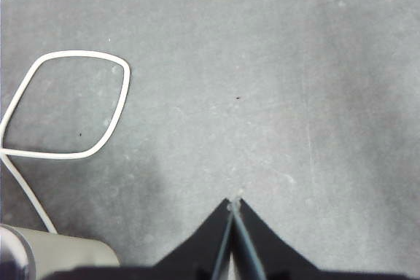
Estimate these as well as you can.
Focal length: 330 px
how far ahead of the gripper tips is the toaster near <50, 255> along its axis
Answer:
Around 93 mm
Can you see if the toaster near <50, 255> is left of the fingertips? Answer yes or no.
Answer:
Yes
